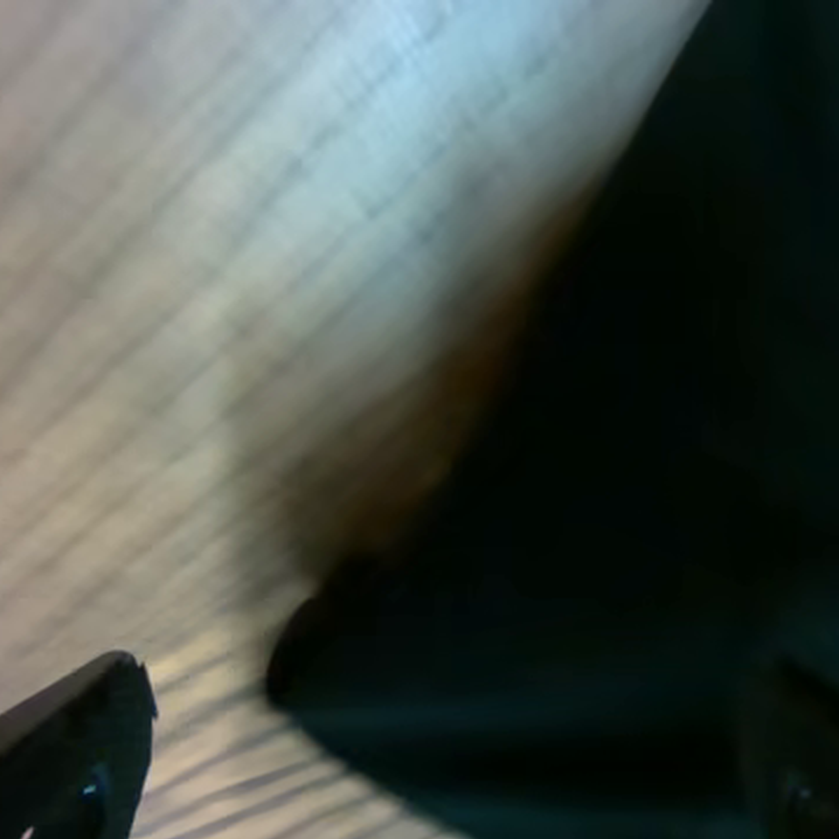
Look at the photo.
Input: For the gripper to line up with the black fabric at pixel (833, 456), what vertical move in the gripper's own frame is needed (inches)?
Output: In the gripper frame, the vertical correction needed to align with the black fabric is 0.7 in up.
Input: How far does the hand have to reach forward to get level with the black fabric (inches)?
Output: The black fabric lies ahead of the gripper tips, along the gripper axis, by 1.2 in.
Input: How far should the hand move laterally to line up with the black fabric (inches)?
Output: To be in line with the black fabric, the fingertips should slide 2.3 in right.
